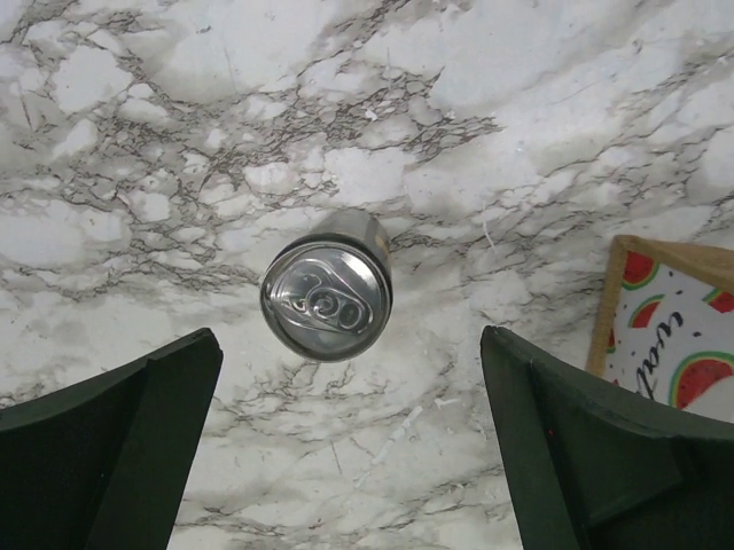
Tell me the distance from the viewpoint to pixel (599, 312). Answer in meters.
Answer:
About 0.33 meters.
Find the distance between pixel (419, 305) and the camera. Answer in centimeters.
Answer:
About 34 centimeters.
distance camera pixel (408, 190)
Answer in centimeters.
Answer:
About 32 centimeters.
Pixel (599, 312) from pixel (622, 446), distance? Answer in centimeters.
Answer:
About 30 centimeters.
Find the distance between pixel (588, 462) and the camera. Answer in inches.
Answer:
About 3 inches.
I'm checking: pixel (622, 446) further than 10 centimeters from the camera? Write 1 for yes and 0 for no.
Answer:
0
